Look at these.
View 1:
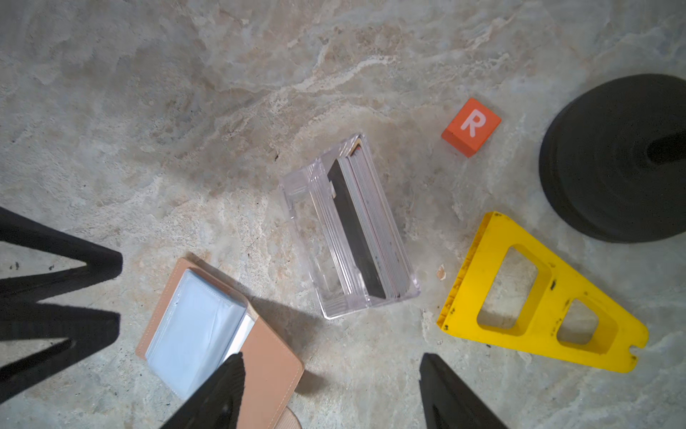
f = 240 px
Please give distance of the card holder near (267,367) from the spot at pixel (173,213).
0.170m.
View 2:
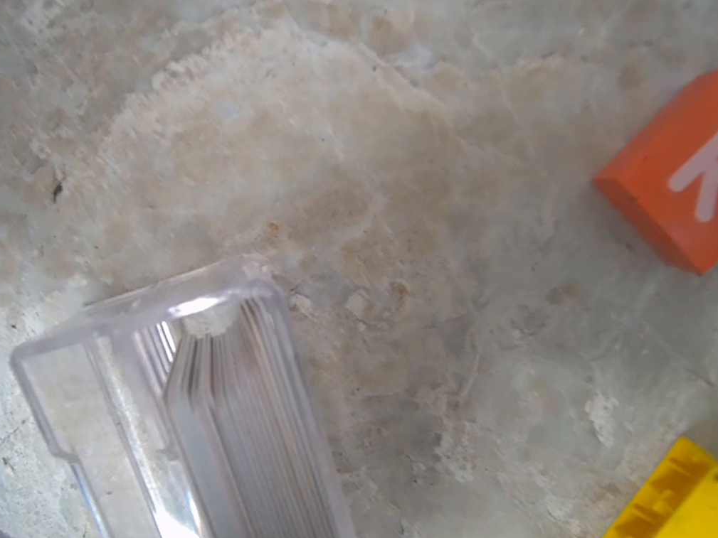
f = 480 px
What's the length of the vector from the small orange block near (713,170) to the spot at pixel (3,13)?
0.183m.
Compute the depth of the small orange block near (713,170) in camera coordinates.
0.111m.
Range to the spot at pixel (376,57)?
0.127m.
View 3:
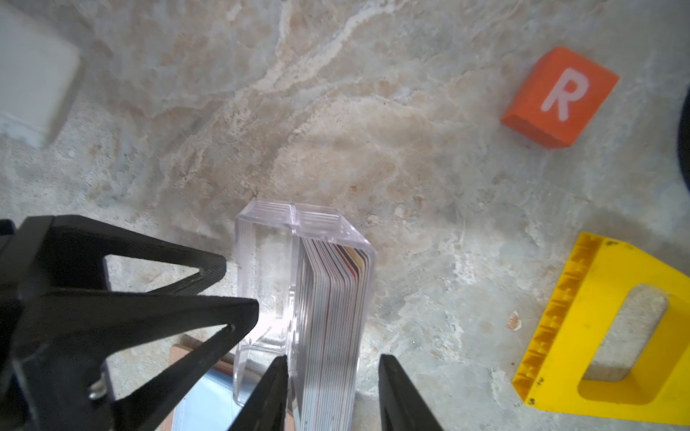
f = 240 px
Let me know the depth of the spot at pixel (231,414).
0.187m.
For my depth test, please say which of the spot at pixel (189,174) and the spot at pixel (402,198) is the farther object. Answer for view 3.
The spot at pixel (189,174).
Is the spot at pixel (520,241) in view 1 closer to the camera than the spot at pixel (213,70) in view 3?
No.
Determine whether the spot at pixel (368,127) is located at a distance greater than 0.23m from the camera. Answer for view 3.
No.
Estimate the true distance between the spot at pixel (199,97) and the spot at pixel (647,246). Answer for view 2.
0.124m.
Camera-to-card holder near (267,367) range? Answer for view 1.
0.203m.
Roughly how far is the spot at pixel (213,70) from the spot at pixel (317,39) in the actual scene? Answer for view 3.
0.067m.
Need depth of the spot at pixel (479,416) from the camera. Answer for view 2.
0.138m.
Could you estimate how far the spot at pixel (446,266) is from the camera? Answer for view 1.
0.204m.
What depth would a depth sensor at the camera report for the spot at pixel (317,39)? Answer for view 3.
0.136m.
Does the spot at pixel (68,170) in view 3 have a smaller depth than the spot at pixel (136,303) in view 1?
Yes.
